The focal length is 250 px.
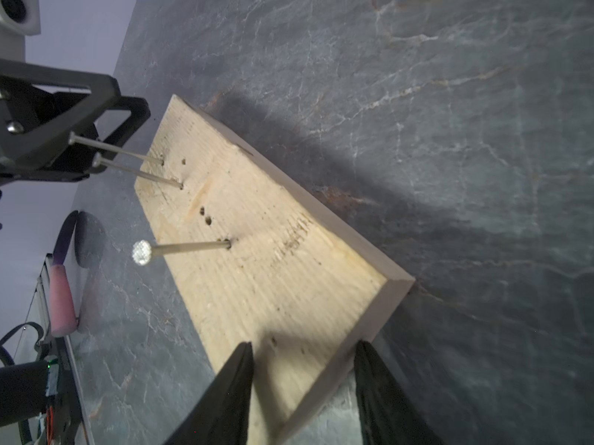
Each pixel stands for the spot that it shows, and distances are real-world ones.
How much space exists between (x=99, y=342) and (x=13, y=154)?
0.762 ft

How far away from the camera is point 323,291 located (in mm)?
85

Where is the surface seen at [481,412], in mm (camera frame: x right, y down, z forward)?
(63, 60, 85)

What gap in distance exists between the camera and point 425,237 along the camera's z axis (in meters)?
0.10

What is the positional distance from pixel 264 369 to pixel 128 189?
32.0cm

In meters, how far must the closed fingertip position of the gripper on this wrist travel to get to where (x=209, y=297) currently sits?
0.05

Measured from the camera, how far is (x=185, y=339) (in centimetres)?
19.5

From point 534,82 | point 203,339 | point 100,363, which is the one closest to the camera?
point 534,82

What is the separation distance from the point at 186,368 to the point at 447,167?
8.14 inches

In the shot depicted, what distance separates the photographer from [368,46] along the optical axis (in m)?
0.14

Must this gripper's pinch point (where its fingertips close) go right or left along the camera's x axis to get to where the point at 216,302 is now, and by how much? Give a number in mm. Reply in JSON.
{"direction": "left", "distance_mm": 39}

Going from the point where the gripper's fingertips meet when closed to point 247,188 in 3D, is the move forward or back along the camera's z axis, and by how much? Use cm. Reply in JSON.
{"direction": "forward", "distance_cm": 2.3}

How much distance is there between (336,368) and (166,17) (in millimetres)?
449

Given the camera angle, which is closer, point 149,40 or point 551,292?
point 551,292

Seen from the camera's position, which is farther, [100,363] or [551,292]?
[100,363]

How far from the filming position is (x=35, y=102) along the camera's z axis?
16.3cm

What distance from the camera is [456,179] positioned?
0.10m

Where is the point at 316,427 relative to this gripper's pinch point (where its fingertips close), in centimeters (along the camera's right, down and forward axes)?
(0.7, 4.2, 2.4)

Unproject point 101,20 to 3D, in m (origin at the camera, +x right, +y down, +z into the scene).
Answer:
(-0.382, -0.369, 0.488)

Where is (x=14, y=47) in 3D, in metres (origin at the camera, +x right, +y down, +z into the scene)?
(-0.208, -0.120, 0.185)

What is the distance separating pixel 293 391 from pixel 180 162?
0.14 metres

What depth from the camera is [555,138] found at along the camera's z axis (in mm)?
83

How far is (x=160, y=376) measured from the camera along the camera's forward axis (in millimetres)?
208

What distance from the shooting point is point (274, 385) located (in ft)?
0.29

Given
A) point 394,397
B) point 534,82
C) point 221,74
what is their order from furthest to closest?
point 221,74 → point 534,82 → point 394,397

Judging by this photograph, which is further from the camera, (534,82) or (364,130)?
(364,130)
